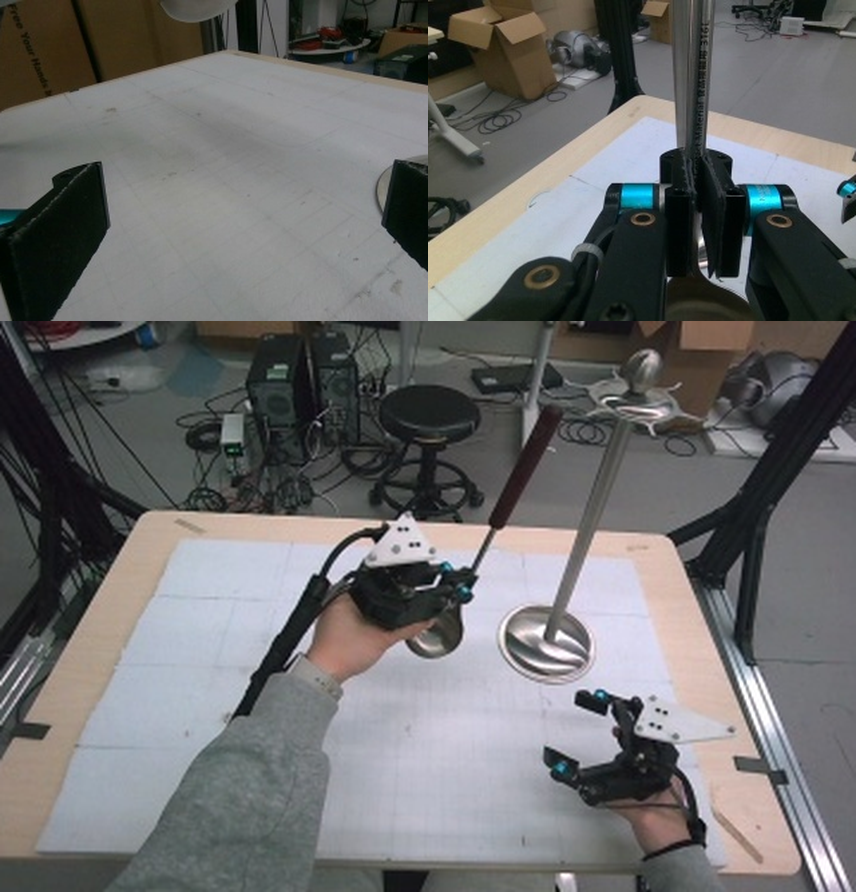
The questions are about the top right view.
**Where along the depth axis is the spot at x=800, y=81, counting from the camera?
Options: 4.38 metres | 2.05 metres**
2.05 metres

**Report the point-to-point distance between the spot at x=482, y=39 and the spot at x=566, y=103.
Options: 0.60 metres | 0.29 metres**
0.60 metres

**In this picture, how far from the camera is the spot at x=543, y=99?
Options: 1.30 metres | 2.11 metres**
2.11 metres

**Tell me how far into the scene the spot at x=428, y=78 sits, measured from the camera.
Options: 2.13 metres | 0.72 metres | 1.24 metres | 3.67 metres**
2.13 metres

